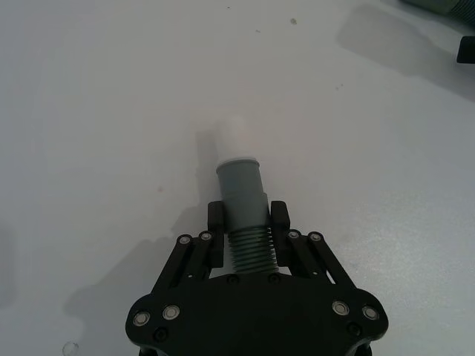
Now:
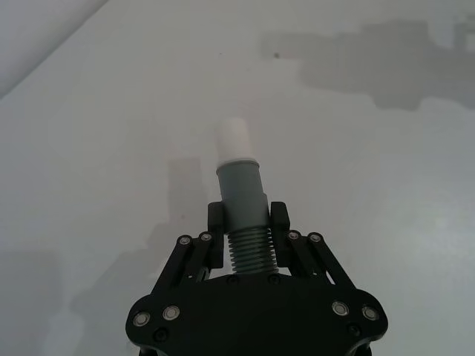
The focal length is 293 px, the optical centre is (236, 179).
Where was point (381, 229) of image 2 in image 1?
[391, 219]
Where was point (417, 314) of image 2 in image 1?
[425, 314]
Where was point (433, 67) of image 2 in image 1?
[451, 57]
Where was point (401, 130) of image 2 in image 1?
[416, 117]
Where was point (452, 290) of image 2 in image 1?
[461, 290]
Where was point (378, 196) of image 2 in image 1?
[389, 184]
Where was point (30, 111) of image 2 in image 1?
out of view
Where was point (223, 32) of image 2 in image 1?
out of view
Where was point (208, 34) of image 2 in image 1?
out of view
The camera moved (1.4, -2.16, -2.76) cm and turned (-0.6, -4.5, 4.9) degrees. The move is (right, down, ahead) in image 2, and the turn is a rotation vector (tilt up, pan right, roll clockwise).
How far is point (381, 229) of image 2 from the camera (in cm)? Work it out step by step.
Match in image 1: (391, 219)
Lens distortion: small
Without the rotation = (391, 219) rotated by (0.6, 4.5, -4.9) degrees = (424, 203)
Shift in x = 424 − 381 = 43 px
Pixels from centre = 424 − 236 = 188 px
Depth = (focal length × move right − pixels from centre × move ahead) ÷ shift = (293 × 1.4 − 188 × (-2.76)) ÷ 43 = (410.2 − (-518.88)) ÷ 43 = 929.08 ÷ 43 = 21.6 cm
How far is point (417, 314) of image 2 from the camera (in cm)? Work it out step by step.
Match in image 1: (425, 314)
Lens distortion: small
Without the rotation = (425, 314) rotated by (0.6, 4.5, -4.9) degrees = (470, 300)
Shift in x = 470 − 417 = 53 px
Pixels from centre = 470 − 236 = 234 px
Depth = (focal length × move right − pixels from centre × move ahead) ÷ shift = (293 × 1.4 − 234 × (-2.76)) ÷ 53 = (410.2 − (-645.84)) ÷ 53 = 1056.04 ÷ 53 = 19.9 cm
